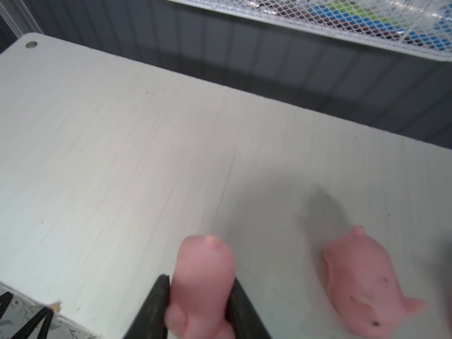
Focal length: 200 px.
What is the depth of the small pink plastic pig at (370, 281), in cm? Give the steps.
Real span ≈ 3.5 cm
Opposite edges: (335, 309), (392, 266)
Span in the image = √((392 - 335)² + (309 - 266)²) = 71 px
Depth = focal length · real span / span in the image = 200 · 3.5 / 71 = 9.9 cm
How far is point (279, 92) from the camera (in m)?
0.454
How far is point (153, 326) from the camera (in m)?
0.063
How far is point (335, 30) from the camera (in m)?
0.221
